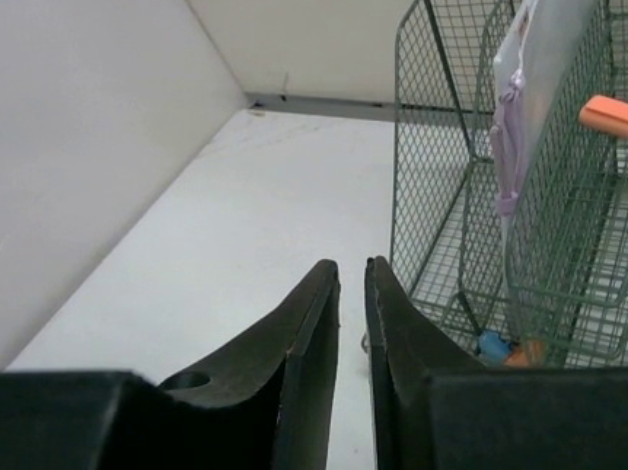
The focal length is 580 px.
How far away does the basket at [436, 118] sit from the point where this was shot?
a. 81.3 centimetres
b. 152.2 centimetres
a.
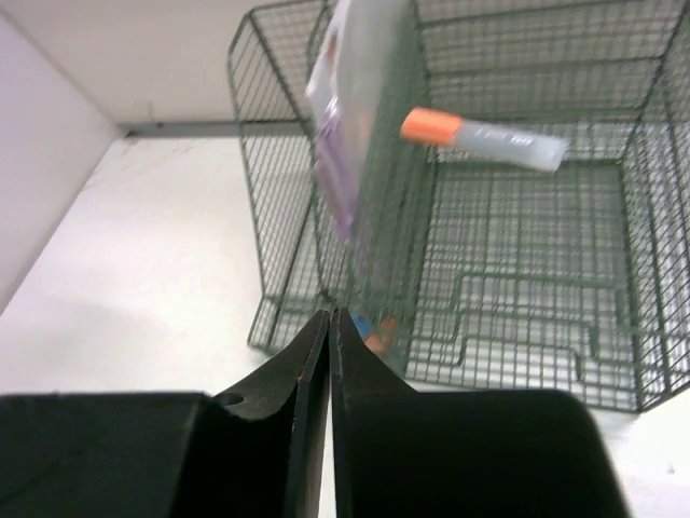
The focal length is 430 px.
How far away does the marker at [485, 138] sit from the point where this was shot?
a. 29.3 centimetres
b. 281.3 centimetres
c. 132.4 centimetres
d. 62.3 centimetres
a.
